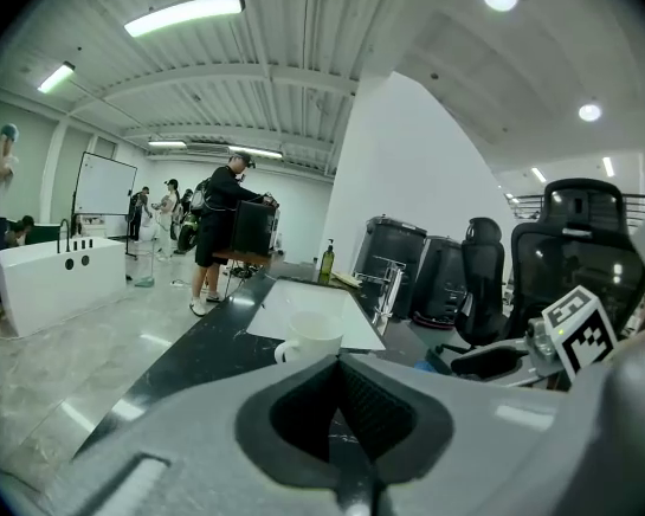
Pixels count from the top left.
Q1. Which of these two is further from the camera: the spot at (495, 263), the spot at (182, 180)?
A1. the spot at (182, 180)

Q2. What's the distance from my viewpoint to the spot at (314, 169)?
A2. around 4.29 meters

Q3. From the spot at (373, 233), how far is the spot at (475, 178)?
A3. around 2.38 meters

Q4. The spot at (475, 178) is how far from the camera?
A4. around 2.23 meters

Q5. Which of the spot at (214, 321) and the spot at (234, 300) is the camera farther from?
A5. the spot at (234, 300)

Q6. How far away does the spot at (373, 233) sit from the point where this was shot?
A6. around 1.63 meters

Q7. Using depth, how far is the spot at (214, 321) from the spot at (495, 263)?
A7. around 1.30 meters

Q8. Now find how far the spot at (234, 300) is from the spot at (182, 180).
A8. around 5.08 meters

